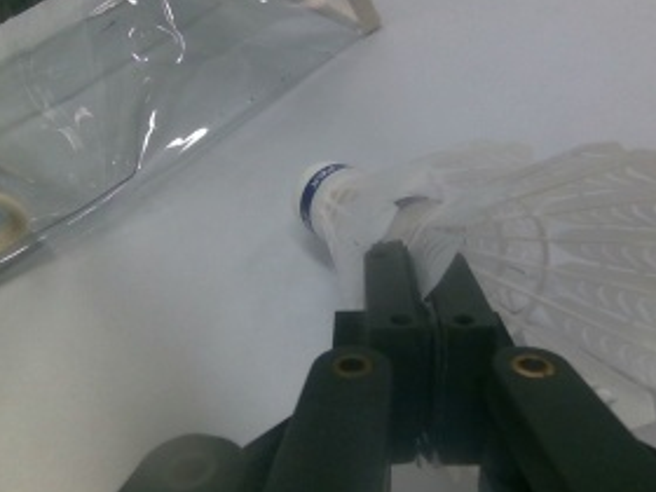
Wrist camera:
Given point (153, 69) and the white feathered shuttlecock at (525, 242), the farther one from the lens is point (153, 69).
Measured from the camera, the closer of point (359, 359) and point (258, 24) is point (359, 359).
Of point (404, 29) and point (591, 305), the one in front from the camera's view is point (591, 305).
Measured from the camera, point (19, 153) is 26.4 cm away.
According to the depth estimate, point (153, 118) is 25.1 cm from the camera.
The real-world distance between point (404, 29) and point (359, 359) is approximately 21.0 cm.
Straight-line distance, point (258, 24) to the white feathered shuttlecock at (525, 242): 21.7 cm.
